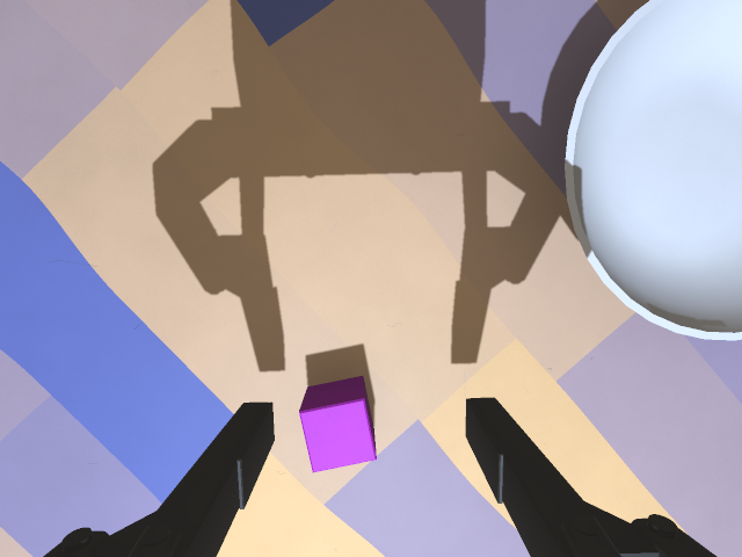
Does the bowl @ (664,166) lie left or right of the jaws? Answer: The bowl @ (664,166)? right.
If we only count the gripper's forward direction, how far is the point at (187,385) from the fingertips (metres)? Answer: Close to 0.028 m.
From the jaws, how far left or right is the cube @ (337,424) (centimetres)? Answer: 1.2 cm left, more or less.
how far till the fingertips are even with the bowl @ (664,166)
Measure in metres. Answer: Roughly 0.030 m ahead of the tips.
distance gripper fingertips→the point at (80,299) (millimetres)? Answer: It's 130 mm.
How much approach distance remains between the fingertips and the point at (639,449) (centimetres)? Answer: Approximately 3.2 cm.
